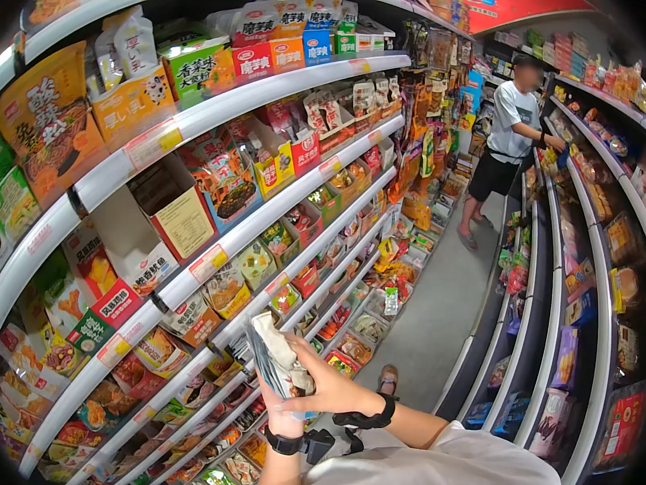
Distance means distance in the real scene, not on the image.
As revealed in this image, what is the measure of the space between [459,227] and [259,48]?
2005 millimetres

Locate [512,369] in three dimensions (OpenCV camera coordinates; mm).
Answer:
(705, 473, 629)

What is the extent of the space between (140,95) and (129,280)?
0.255 m

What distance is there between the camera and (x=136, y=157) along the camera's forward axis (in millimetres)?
210

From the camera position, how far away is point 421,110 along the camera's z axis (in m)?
0.903

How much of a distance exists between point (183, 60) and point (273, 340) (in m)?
0.367

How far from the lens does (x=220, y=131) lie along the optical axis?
0.383 m

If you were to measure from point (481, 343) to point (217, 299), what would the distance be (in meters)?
1.539

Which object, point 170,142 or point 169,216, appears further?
point 169,216

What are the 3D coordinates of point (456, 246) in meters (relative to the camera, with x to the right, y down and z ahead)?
(1.051, 0.027, 1.760)

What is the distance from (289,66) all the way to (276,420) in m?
0.551

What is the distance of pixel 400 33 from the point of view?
566mm

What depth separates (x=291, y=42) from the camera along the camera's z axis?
1.006 ft

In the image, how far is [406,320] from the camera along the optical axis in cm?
142.5

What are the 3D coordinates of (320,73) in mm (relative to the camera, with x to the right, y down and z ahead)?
(-4, -314, 383)

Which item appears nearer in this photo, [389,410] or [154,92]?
[154,92]

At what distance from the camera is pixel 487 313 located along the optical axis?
1332 mm

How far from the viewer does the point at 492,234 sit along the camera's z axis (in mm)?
1850

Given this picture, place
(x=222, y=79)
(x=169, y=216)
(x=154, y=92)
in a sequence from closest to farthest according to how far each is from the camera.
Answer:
1. (x=154, y=92)
2. (x=222, y=79)
3. (x=169, y=216)

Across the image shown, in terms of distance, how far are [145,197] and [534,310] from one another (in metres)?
1.353

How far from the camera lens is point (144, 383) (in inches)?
14.21

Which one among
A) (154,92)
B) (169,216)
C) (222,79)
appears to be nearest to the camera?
(154,92)

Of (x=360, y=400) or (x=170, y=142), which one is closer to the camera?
(x=170, y=142)
